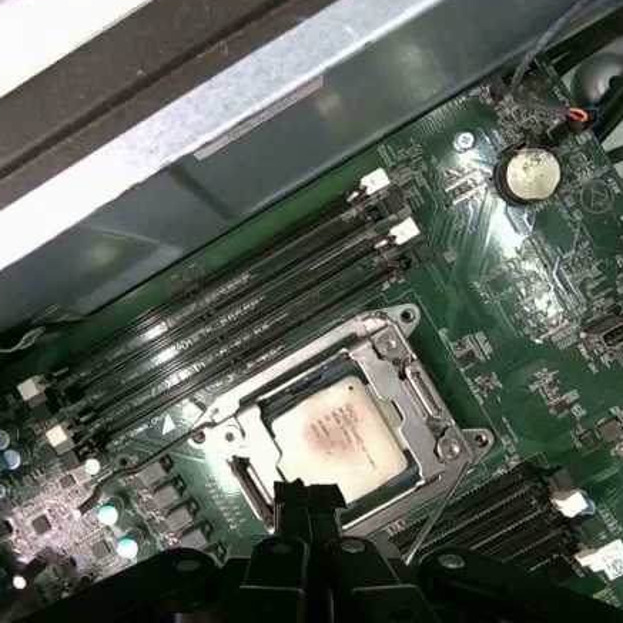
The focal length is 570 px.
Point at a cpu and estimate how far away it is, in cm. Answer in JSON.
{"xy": [340, 438], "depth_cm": 21.1}
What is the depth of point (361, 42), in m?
0.070
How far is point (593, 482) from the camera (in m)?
0.215
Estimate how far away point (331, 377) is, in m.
0.215
